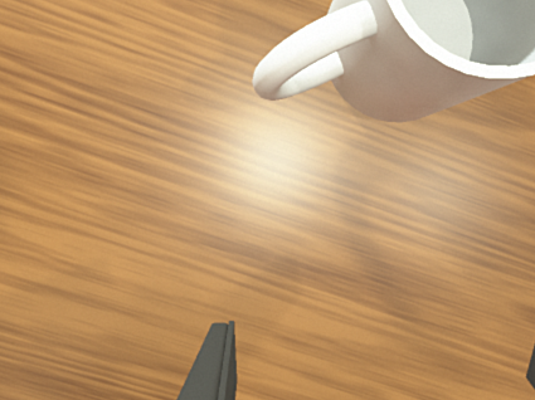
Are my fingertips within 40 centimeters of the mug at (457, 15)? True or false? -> True
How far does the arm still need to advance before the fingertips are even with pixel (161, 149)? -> Approximately 12.0 centimeters
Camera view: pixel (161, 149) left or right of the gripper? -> Left
